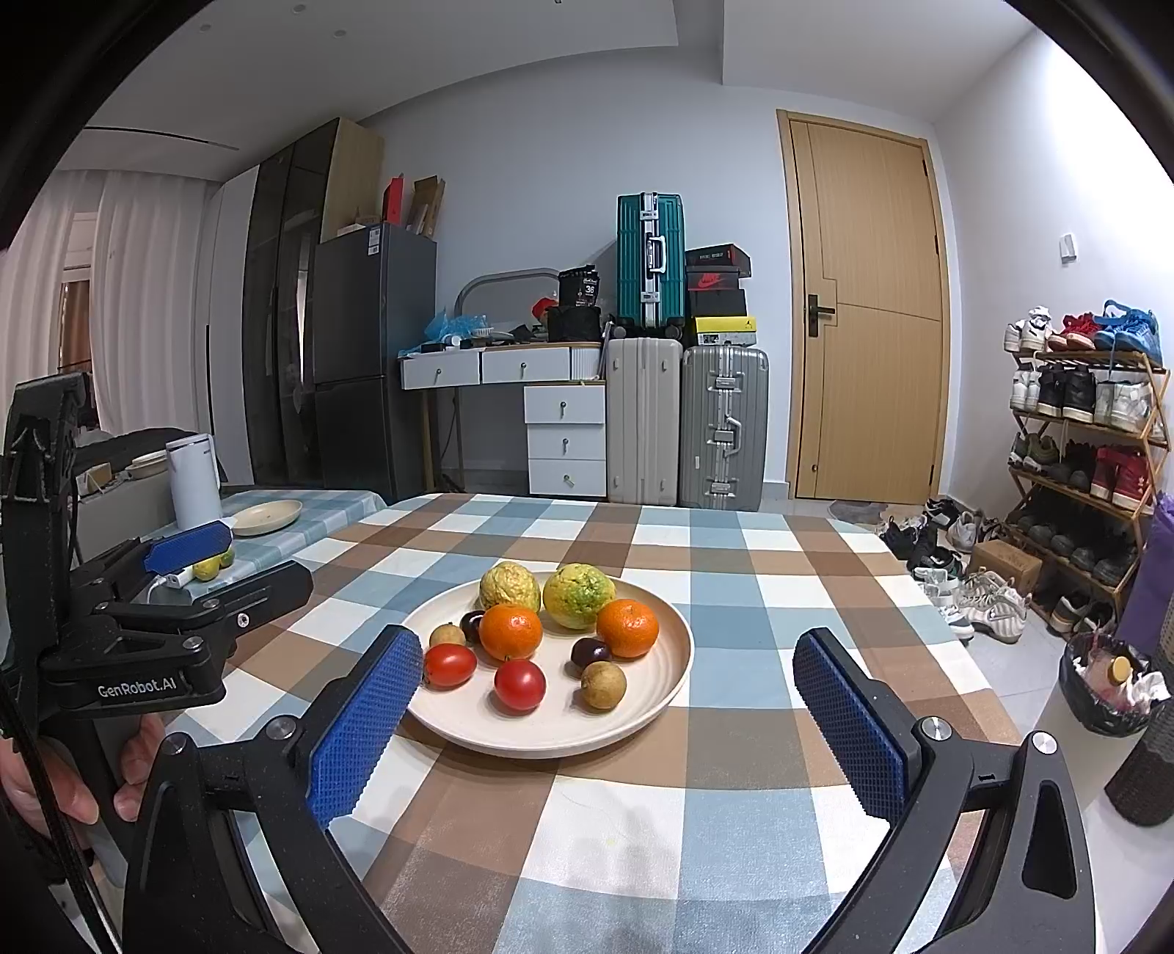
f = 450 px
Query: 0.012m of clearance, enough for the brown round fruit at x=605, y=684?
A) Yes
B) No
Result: B
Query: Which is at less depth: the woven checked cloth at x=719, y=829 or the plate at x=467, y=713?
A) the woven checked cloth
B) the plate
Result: A
